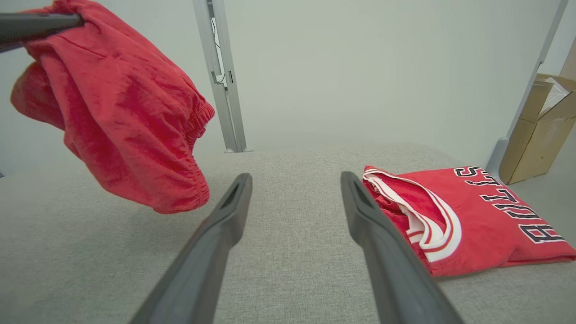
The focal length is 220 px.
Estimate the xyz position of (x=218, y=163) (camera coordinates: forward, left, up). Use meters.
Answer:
(0.441, 0.137, -0.004)

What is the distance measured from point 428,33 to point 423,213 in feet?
2.013

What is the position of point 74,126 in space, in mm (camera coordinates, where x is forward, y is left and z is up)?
(165, 165, 27)

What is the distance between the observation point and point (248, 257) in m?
0.246

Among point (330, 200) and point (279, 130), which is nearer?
point (330, 200)

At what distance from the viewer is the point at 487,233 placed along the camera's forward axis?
0.230 metres

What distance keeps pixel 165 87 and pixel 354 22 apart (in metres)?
0.604

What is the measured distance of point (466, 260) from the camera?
0.209 meters

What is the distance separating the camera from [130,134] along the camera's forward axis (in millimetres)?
173

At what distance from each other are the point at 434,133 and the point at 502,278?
66.8 centimetres

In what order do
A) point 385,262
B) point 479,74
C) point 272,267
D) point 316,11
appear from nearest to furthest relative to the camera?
1. point 385,262
2. point 272,267
3. point 316,11
4. point 479,74

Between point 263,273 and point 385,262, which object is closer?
point 385,262

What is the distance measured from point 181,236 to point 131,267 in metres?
0.058

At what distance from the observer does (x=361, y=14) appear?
60.1cm

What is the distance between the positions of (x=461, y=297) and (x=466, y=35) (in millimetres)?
746

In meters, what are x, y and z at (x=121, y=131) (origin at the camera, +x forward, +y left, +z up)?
(0.169, 0.129, 0.023)

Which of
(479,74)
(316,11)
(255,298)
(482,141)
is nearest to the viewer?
(255,298)

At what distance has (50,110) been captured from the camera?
0.173m

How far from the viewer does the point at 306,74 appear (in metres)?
0.675

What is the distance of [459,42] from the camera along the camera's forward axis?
24.95 inches

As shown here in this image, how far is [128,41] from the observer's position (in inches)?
7.10

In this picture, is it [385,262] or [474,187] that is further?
[474,187]

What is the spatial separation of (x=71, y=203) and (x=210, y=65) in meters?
0.495
